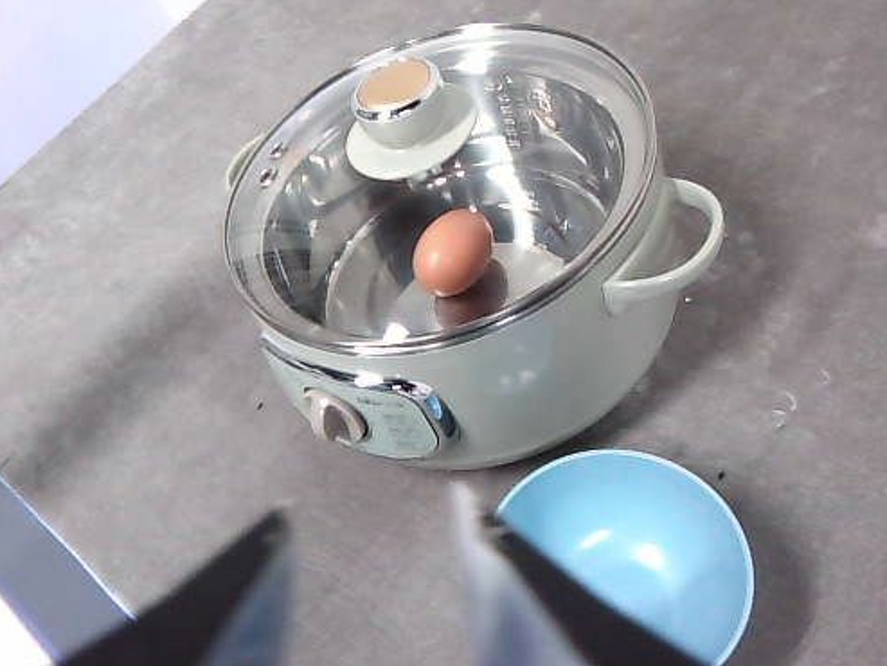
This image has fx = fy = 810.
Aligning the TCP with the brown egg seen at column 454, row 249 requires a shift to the right.
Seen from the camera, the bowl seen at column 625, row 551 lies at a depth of 415mm.
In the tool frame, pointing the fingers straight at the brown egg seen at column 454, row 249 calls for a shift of 42mm to the right and 35mm down.
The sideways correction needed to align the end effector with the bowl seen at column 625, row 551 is 124mm to the right.
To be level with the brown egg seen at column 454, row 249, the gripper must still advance 348mm.
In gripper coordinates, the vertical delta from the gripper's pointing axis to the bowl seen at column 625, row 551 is 166mm down.
